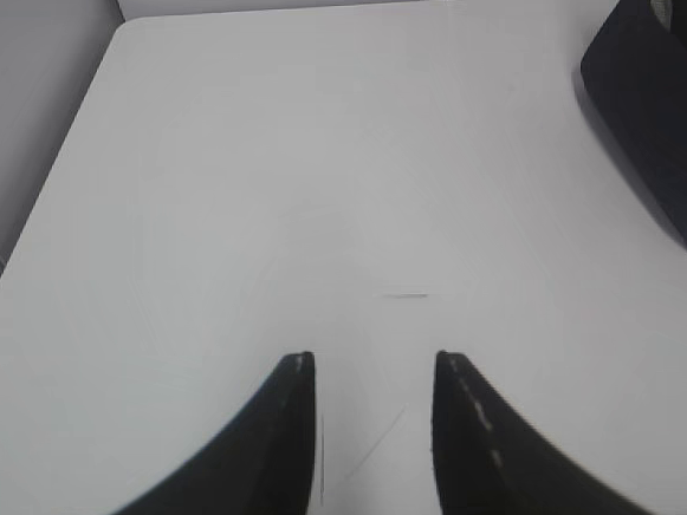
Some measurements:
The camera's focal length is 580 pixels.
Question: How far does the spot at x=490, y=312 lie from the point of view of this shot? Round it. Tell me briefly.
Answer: It's 43 cm away.

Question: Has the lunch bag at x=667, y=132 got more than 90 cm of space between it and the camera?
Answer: no

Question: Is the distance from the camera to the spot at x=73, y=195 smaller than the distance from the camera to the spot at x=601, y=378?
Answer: no

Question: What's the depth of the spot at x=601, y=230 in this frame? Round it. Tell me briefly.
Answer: Around 46 cm.

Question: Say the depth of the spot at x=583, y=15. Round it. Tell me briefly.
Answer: About 66 cm.

